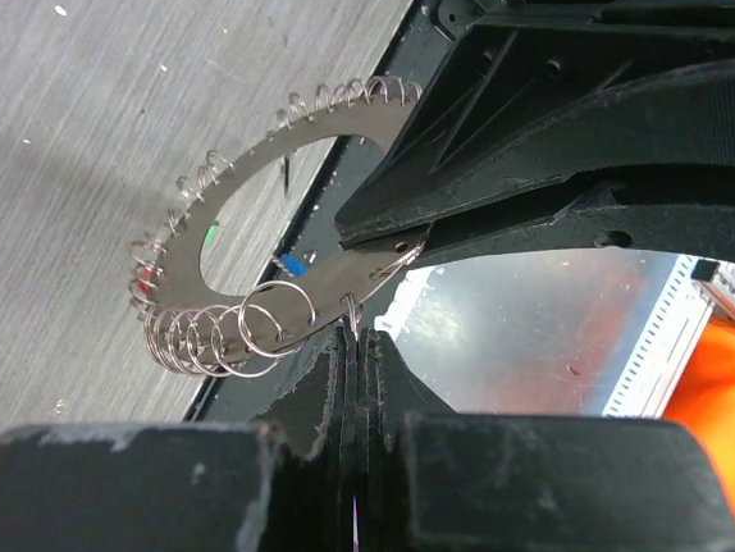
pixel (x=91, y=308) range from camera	13.3 in
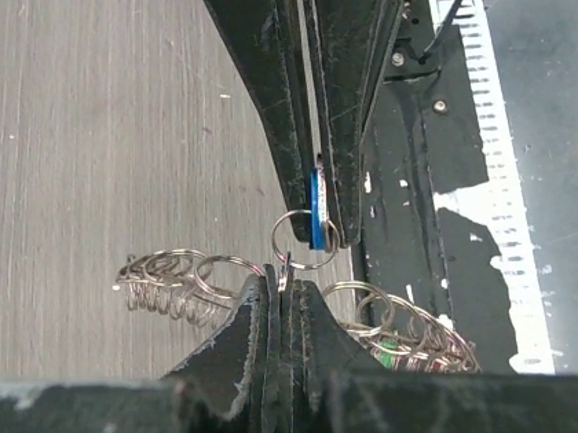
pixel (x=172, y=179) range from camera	18.0 in
